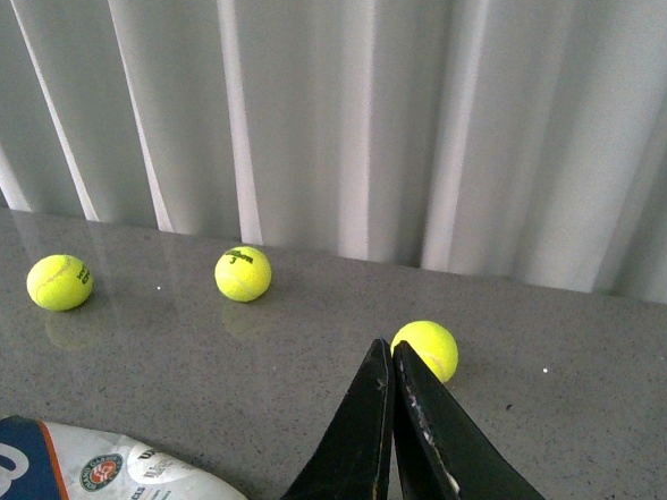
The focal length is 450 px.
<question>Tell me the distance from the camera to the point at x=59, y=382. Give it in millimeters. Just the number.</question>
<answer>462</answer>
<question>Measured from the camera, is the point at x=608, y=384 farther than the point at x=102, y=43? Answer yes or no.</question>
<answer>no</answer>
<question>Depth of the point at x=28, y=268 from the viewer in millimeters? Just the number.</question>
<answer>637</answer>
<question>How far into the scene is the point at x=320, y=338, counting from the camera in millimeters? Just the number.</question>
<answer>523</answer>
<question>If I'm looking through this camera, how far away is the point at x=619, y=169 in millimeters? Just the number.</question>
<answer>515</answer>
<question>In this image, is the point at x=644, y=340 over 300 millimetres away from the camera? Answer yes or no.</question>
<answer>yes</answer>
